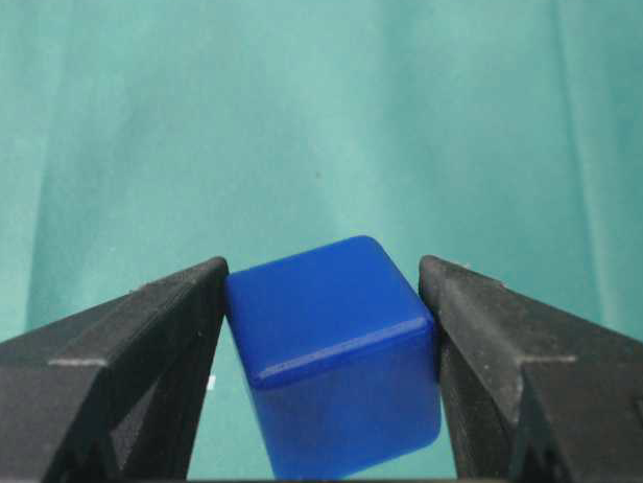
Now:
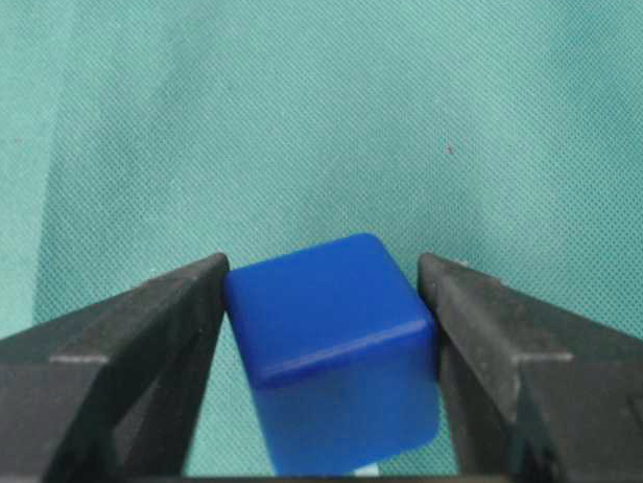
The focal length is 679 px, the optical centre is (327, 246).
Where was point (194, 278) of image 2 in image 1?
on the gripper
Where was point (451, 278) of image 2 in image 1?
on the gripper
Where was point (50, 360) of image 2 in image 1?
on the gripper
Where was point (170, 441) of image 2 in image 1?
on the gripper
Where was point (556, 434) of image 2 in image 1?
on the gripper
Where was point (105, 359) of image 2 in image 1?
on the gripper
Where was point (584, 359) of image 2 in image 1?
on the gripper
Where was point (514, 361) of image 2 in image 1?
on the gripper
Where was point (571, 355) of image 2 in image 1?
on the gripper
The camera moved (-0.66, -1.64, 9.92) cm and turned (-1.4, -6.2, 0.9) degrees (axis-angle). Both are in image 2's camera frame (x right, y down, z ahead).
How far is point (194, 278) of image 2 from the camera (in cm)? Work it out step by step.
Same point in image 1: it moves with the camera, so can't triangulate
Depth ≈ 13.0 cm
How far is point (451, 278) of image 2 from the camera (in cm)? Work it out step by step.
Same point in image 1: it moves with the camera, so can't triangulate
Depth ≈ 13.1 cm
